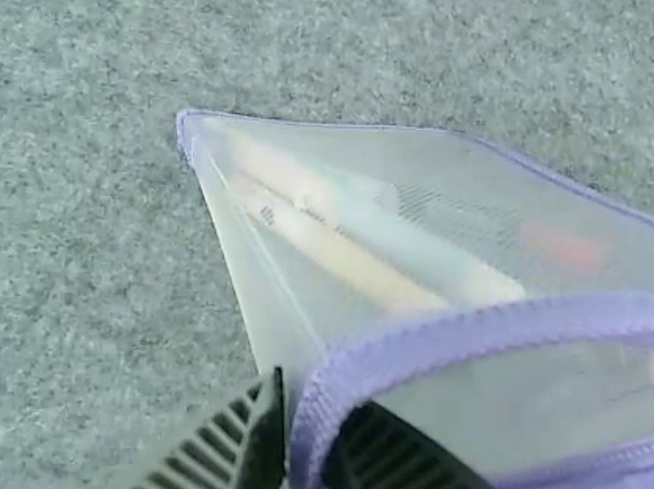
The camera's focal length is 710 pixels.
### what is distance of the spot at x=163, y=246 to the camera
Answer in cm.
28.3 cm

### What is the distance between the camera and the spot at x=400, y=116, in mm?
317 mm

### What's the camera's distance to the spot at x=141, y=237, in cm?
28.1 cm

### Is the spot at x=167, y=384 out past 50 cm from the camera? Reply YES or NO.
NO

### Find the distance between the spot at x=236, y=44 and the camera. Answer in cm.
30.3 cm

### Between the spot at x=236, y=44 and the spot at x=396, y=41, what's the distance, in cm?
7.2 cm

